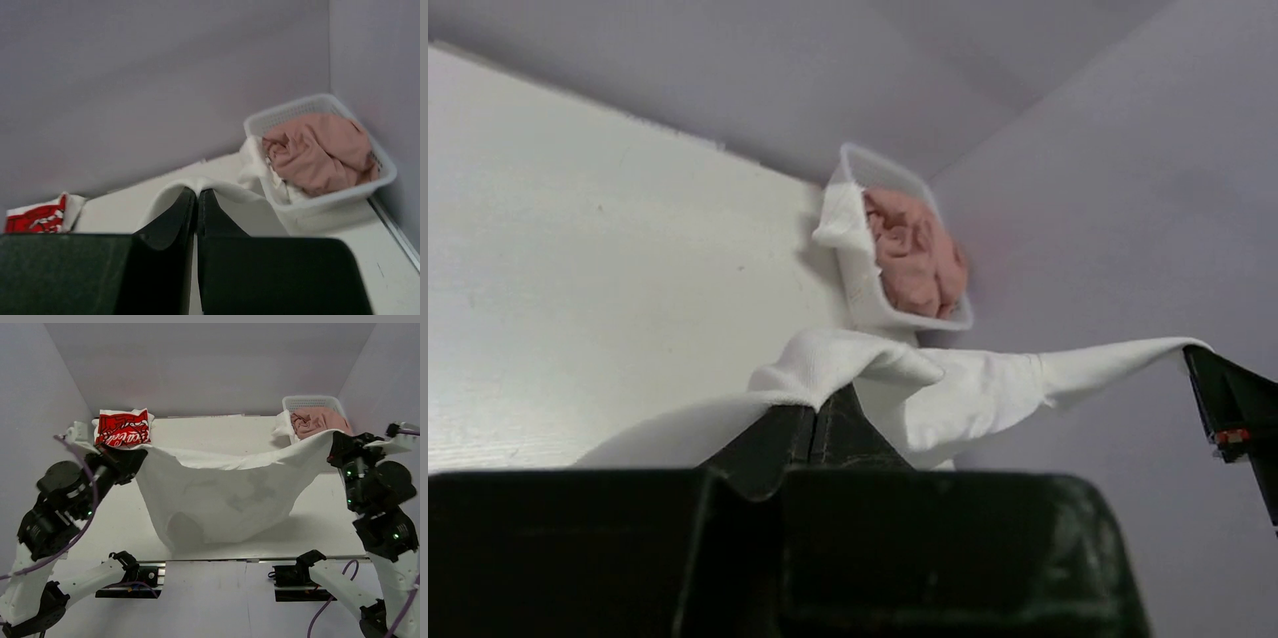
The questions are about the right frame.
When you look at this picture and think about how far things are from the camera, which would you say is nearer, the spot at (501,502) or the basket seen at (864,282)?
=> The spot at (501,502) sits closer.
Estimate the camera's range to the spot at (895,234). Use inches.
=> About 35.5 in from the camera.
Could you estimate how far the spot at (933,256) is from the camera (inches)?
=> It's 36.6 in away.
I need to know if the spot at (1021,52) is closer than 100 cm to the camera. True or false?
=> True.
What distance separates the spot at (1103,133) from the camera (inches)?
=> About 33.4 in.
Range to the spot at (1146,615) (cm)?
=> Roughly 74.1 cm.
